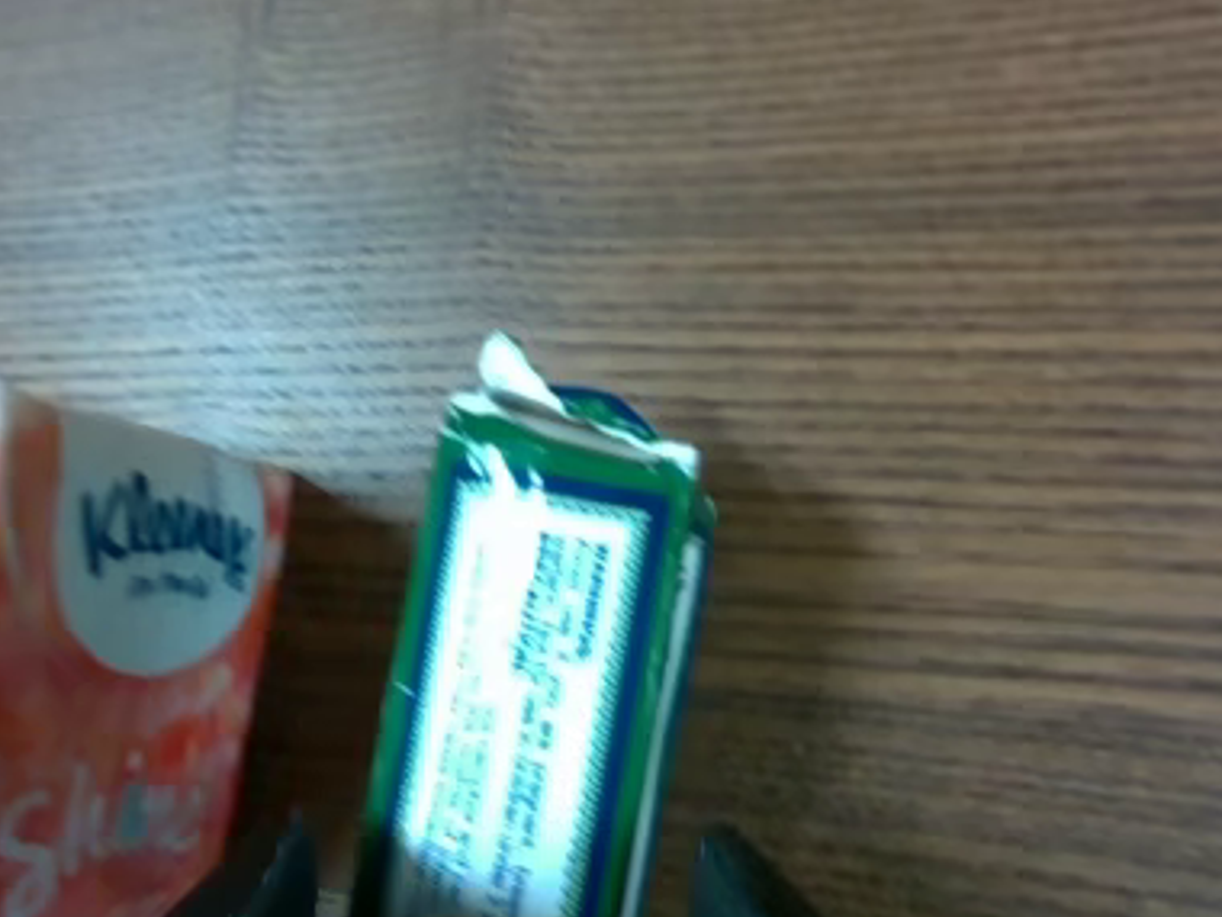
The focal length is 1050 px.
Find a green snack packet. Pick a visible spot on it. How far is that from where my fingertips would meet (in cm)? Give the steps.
Where the fingertips would meet: at (496, 869), depth: about 9.5 cm
Green snack packet: at (561, 558), depth: about 9.2 cm
Forward = object depth - fingertip depth = 9.2 - 9.5 = -0.3 cm
Right of the fingertips: about 0.6 cm
Down from the fingertips: about -2.8 cm
Distance = sqrt(forward^2 + right^2 + down^2) = sqrt((-0.3)^2 + 0.6^2 + (-2.8)^2) = 2.9 cm
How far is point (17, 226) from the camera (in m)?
0.16
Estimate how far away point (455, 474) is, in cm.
9.6
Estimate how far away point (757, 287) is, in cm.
12.3
